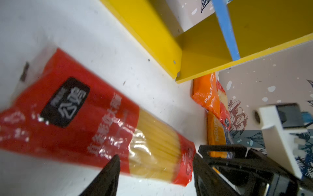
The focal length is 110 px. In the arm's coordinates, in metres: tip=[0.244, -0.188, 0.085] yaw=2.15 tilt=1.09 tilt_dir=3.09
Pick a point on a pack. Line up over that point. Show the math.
Pack: at (152, 140)
Where the gripper would land: (122, 154)
Error right in the picture: about 0.045 m
Error up in the picture: about 0.012 m
Picture right, in the arm's axes = (cos(yaw), sin(yaw)) = (cos(2.15), sin(2.15)) = (-0.547, 0.837)
Picture up, in the arm's axes = (-sin(yaw), cos(yaw)) = (-0.837, -0.547)
Move = error right * picture right + error up * picture up = 0.045 * (-0.547, 0.837) + 0.012 * (-0.837, -0.547) = (-0.035, 0.031) m
Goal = tip + move = (0.244, -0.188) + (-0.035, 0.031) = (0.209, -0.157) m
Length of the move = sqrt((-0.035)^2 + 0.031^2) = 0.047 m
Lined up before moving (within 0.02 m)? 0.047 >= 0.02, so no
